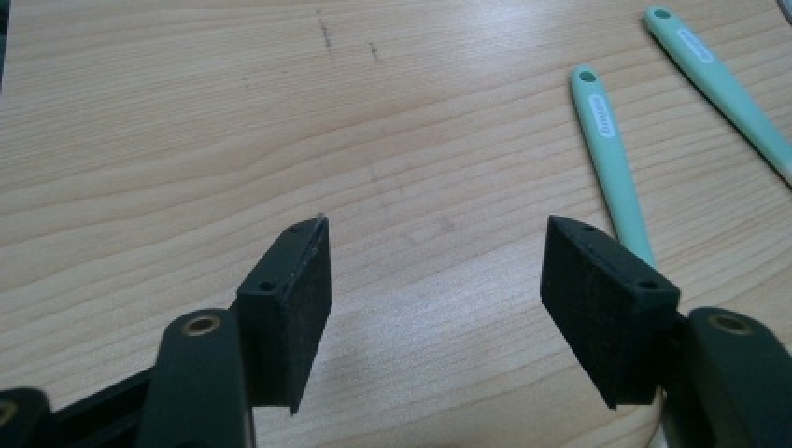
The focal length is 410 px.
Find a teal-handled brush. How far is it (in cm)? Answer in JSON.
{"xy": [697, 60], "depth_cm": 19.3}
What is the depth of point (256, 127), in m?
0.18
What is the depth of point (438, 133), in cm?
17.9
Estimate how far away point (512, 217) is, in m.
0.16
